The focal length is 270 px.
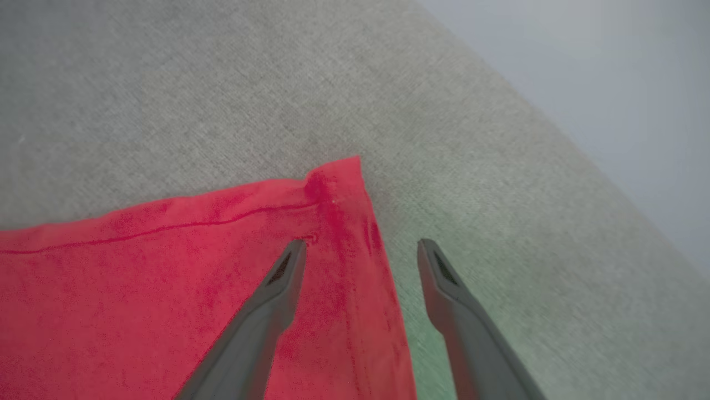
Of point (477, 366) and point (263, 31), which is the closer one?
point (477, 366)

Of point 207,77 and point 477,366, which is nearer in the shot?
point 477,366

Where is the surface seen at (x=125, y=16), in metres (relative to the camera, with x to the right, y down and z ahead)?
(-0.131, -0.103, 0.149)

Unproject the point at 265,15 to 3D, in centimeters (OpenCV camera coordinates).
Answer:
(-5.4, -11.0, 16.4)

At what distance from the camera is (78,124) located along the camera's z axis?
13.1 cm

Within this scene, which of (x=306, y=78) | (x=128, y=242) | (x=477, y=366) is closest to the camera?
(x=477, y=366)

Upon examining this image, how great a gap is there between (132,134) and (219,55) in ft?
0.206

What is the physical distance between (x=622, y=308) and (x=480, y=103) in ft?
0.493

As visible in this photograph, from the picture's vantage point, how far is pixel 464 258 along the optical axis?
145 mm

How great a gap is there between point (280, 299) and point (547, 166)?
180 mm

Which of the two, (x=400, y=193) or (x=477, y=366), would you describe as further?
(x=400, y=193)

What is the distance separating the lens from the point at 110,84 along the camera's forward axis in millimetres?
138

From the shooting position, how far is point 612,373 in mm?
145

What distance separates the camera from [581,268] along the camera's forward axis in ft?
0.519

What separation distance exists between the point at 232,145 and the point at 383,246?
9.3cm

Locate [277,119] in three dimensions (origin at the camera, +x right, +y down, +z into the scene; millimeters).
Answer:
(-42, -42, 147)

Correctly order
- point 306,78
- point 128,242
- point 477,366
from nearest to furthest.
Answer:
point 477,366 → point 128,242 → point 306,78

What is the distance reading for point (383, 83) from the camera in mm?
166

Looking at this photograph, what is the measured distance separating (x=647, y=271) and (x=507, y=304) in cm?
11.1

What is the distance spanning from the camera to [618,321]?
0.504ft

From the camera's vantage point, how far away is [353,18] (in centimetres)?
17.7

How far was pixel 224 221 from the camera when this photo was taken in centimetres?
12.7

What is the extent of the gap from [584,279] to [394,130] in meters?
0.141
